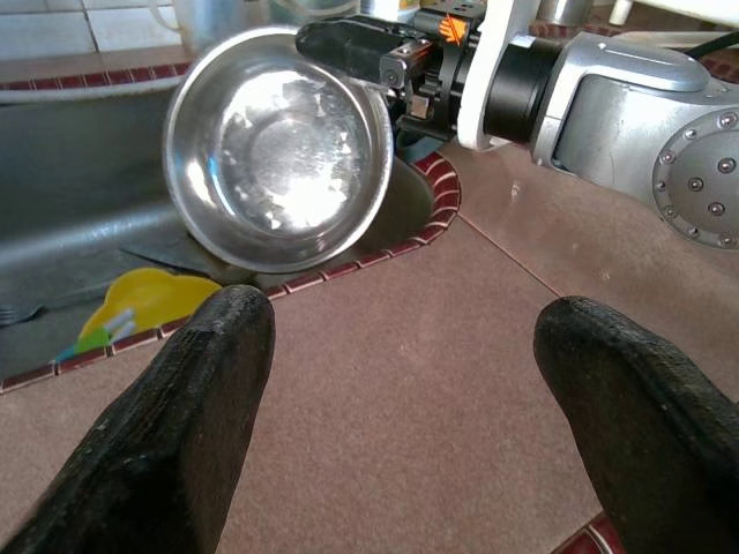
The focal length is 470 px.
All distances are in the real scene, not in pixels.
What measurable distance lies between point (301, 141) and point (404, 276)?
136 mm

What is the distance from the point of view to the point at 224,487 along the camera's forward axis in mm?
74

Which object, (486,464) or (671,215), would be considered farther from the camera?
(671,215)

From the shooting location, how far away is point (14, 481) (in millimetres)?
150

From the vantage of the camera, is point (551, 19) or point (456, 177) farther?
point (551, 19)

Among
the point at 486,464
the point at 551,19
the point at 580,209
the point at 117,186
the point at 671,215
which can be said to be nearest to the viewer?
the point at 486,464

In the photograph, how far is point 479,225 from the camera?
27.4 centimetres

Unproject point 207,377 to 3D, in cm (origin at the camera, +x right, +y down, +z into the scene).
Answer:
(-2.4, 1.5, 6.8)

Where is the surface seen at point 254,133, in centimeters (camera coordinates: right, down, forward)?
(-8.0, -9.6, 31.7)

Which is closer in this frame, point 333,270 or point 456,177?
point 333,270

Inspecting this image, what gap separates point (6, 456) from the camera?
15.6cm

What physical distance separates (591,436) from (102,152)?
1.593 feet

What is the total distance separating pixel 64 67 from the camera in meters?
0.431

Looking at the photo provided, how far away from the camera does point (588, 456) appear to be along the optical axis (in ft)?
0.268

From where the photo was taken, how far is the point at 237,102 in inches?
12.18

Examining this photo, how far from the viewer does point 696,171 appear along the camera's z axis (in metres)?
0.184

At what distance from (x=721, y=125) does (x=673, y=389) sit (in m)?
0.156

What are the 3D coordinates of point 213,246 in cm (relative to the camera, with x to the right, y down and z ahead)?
(-10.7, -1.9, 31.2)

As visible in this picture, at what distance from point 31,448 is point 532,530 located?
170 millimetres

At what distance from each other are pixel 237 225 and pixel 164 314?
0.081 meters

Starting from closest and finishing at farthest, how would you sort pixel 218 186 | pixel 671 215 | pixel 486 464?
pixel 486 464 < pixel 671 215 < pixel 218 186

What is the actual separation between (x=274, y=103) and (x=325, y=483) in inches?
9.63

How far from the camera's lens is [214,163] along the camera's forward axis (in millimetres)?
317
